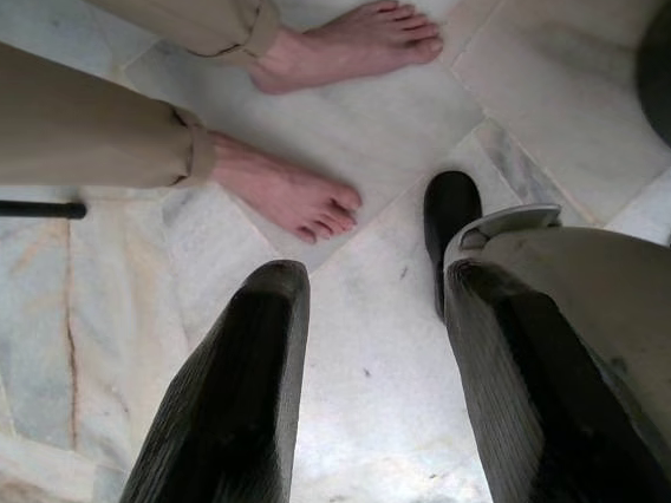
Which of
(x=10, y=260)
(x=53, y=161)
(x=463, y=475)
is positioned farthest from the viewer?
(x=10, y=260)

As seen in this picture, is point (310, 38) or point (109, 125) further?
point (310, 38)

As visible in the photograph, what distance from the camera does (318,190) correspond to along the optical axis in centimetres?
60.6

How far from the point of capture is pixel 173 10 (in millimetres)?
372

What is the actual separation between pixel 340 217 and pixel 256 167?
12.4 cm

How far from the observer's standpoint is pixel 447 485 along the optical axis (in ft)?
2.174

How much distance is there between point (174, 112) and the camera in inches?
19.73

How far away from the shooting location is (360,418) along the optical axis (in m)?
0.670

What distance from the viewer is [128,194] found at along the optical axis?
27.36 inches

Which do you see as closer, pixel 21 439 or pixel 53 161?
pixel 53 161

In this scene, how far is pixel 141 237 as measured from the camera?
700 mm

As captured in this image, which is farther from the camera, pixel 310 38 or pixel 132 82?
pixel 132 82

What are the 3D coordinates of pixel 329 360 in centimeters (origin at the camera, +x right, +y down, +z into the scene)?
(-0.9, 15.2, 66.8)

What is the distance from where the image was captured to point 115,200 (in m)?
0.701

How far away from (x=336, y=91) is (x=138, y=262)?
380 mm

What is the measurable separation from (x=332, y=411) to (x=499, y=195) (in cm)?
37.4

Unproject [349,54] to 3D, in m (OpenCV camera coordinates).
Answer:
(0.017, -0.235, 0.561)

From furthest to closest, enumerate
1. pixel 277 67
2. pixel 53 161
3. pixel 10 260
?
pixel 10 260, pixel 277 67, pixel 53 161

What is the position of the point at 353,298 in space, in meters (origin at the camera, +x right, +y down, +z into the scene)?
(0.025, 0.063, 0.651)

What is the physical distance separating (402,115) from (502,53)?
145 mm

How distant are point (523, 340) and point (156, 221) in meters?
0.690

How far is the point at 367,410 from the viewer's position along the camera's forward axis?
667mm

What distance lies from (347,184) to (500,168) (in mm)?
198
